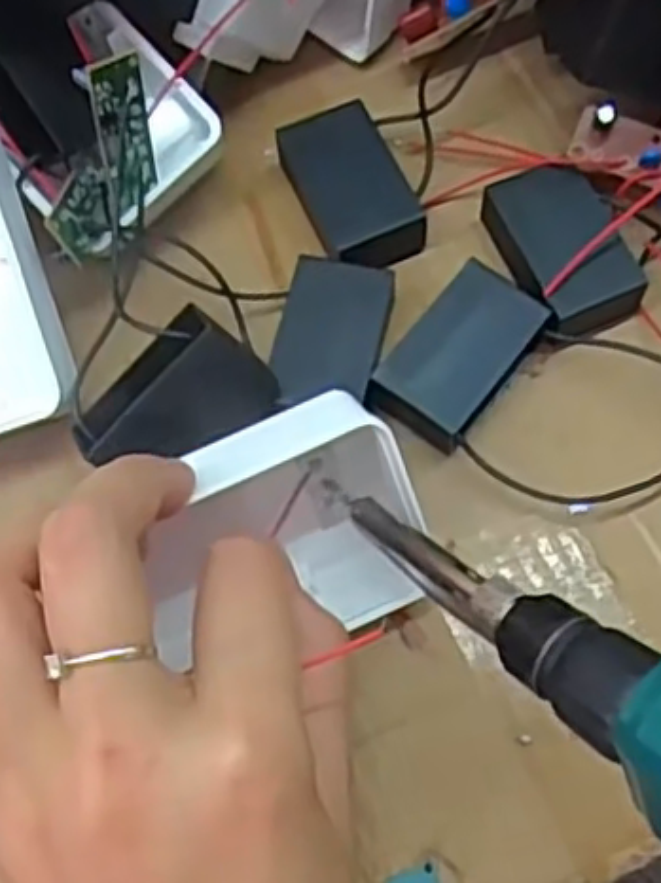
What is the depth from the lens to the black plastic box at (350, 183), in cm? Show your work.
Opposite edges: (314, 114), (392, 264)
Physical size parallel to the image plane: about 5.1 cm
Apparent size = sqrt((392 - 314)^2 + (264 - 114)^2) = 169 px
Focal length: about 1100 px
Depth = focal length * physical size / apparent size = 1100 * 5.1 / 169 = 33.2 cm
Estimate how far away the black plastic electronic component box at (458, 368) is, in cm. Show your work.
Opposite edges: (510, 281), (403, 423)
Physical size parallel to the image plane: about 5.0 cm
Apparent size = sqrt((510 - 403)^2 + (423 - 281)^2) = 178 px
Depth = focal length * physical size / apparent size = 1100 * 5.0 / 178 = 30.9 cm
